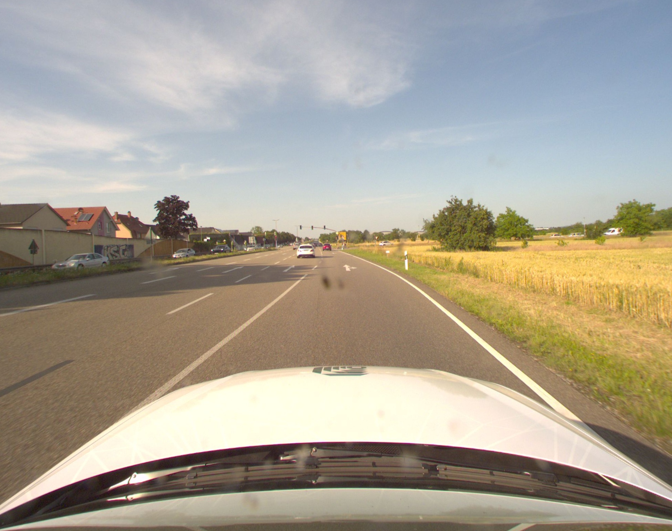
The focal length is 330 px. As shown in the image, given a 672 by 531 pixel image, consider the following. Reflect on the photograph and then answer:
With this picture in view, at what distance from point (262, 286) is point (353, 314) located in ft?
18.6

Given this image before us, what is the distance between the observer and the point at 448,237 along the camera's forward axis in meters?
32.1

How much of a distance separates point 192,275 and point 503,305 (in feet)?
46.2

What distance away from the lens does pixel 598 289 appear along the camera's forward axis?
7.94m

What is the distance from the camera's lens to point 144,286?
12.2m

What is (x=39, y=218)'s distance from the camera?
5170 cm

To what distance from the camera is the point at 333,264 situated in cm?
2346

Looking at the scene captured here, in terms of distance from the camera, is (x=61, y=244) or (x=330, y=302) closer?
(x=330, y=302)

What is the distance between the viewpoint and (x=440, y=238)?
33339 mm

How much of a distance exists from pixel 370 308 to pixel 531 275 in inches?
252

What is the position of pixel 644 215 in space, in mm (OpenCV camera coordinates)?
(67584, -11002, 71739)

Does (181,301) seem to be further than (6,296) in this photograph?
No

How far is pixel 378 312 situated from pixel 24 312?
8.07m

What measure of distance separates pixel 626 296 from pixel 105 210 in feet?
267

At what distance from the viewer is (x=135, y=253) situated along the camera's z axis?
41049 millimetres

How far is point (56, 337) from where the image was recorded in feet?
18.1

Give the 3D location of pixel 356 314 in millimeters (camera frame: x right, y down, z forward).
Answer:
(434, 1014, 7123)

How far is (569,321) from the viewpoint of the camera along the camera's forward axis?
6.26 metres

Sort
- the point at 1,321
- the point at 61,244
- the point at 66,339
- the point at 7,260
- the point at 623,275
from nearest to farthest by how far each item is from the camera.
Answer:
the point at 66,339 → the point at 1,321 → the point at 623,275 → the point at 7,260 → the point at 61,244

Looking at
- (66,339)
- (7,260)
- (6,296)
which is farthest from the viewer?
(7,260)

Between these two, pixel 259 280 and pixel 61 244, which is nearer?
pixel 259 280

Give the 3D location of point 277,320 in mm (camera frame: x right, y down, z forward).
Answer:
(-1161, 1067, 6637)

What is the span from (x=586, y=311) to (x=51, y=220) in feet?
232
